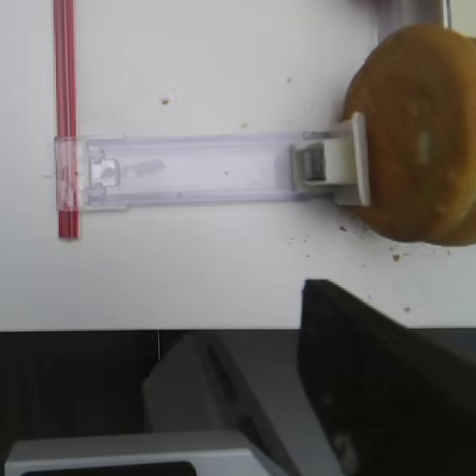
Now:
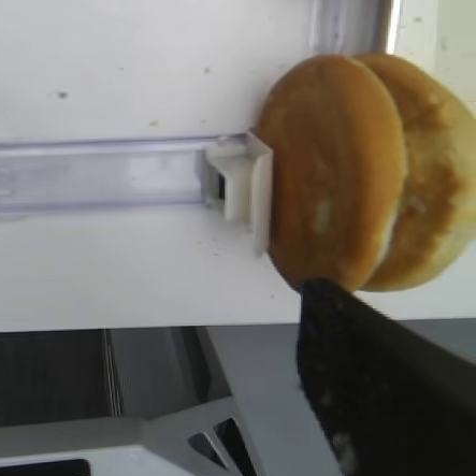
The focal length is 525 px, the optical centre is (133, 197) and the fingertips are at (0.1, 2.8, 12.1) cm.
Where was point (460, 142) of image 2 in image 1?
out of view
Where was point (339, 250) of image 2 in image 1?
[448, 165]
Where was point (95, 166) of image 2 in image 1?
[194, 161]
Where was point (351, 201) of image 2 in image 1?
[452, 115]
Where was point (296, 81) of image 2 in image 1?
[375, 59]
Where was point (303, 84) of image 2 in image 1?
[383, 56]
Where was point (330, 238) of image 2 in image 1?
[435, 161]
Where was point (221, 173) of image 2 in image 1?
[319, 142]
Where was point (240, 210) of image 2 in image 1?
[342, 168]
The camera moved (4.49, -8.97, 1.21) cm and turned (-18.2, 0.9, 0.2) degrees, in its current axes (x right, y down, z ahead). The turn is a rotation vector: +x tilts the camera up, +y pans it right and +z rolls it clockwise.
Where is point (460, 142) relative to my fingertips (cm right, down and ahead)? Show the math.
Match in image 1: out of view, so can't triangulate
Depth ≈ 16.4 cm
Right of the camera = (x - centre x) · depth / focal length = (460 - 133) · 16.4 / 525 = 10.2 cm
Down from the camera = (y - centre y) · depth / focal length = (142 - 197) · 16.4 / 525 = -1.7 cm
From the fingertips = (right, down, depth) - fingertips = (10.2, -1.7, 16.4) - (0.1, 2.8, 12.1) = (10.1, -4.5, 4.3) cm
Would the fingertips close on that exact spot? no
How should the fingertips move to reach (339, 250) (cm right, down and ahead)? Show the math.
Match in image 1: (448, 165)
Lens distortion: small
Without the rotation = (448, 165) rotated by (18.2, -0.9, -0.2) degrees = (459, -12)
Shift in y = -12 - 250 = -262 px
Pixels from centre = -12 - 197 = -209 px
Depth = (focal length · move down - pixels from centre · move ahead) / shift = (525 · (-8.97) - (-209) · 1.21) / (-262) = (-4709.25 - (-252.89)) / (-262) = -4456.36 / (-262) = 17.0 cm
Right of the camera = (x - centre x) · depth / focal length = (339 - 133) · 17.0 / 525 = 6.7 cm
Down from the camera = (y - centre y) · depth / focal length = (250 - 197) · 17.0 / 525 = 1.7 cm
From the fingertips = (right, down, depth) - fingertips = (6.7, 1.7, 17.0) - (0.1, 2.8, 12.1) = (6.6, -1.1, 4.9) cm
Would the fingertips close on that exact spot? no
